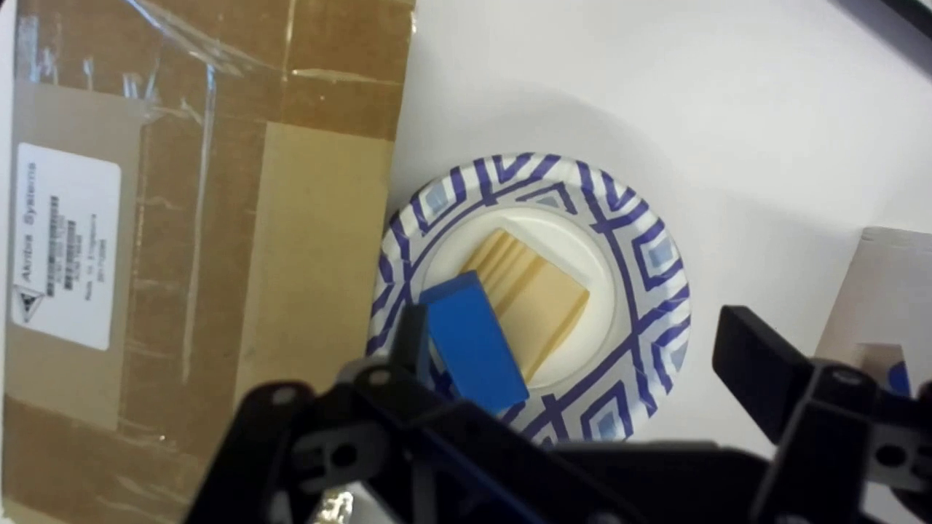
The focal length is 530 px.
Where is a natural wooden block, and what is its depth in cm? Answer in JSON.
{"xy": [539, 299], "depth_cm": 27.5}
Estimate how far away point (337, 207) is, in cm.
20.4
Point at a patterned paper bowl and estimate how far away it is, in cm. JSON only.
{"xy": [539, 195], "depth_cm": 25.2}
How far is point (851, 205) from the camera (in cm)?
27.2
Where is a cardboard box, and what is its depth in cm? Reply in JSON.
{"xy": [205, 118], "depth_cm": 19.8}
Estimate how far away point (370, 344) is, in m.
0.242
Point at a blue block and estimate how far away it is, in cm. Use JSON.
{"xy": [464, 328], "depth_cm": 24.9}
